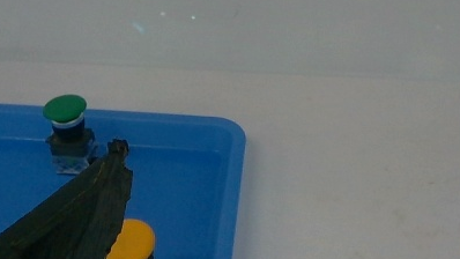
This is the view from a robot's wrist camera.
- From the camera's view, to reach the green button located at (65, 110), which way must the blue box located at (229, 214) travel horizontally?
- Left.
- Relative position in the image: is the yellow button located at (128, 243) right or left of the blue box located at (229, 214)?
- Left.
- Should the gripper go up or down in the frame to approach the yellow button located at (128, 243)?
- Down.
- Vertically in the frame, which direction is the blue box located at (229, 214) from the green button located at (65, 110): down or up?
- Down.
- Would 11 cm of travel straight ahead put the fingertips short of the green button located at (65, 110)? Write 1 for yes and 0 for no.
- 1
